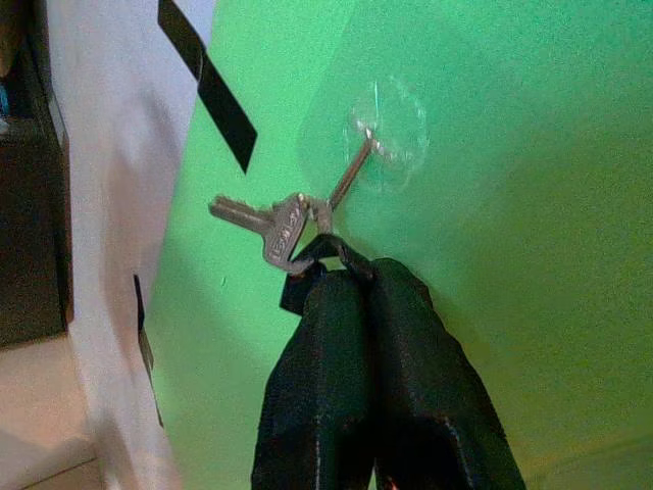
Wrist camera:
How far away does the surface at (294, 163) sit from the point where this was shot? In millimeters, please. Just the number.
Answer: 127
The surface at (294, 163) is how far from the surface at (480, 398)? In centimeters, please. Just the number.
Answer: 8.5
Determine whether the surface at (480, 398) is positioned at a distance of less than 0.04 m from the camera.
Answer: no
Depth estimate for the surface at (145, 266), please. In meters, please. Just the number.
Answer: 0.293
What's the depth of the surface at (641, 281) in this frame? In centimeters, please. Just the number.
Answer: 6.7
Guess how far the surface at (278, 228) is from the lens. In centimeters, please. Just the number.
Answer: 11.4
